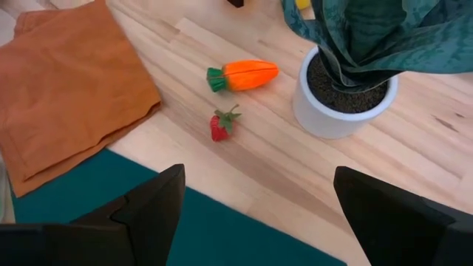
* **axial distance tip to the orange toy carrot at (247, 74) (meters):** 0.22
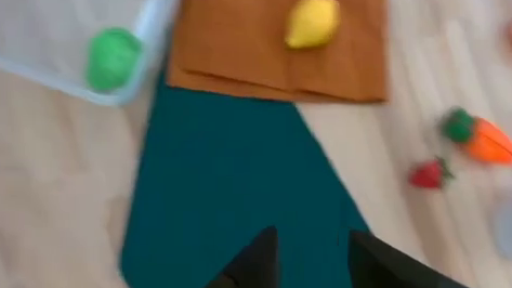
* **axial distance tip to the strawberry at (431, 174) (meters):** 0.25
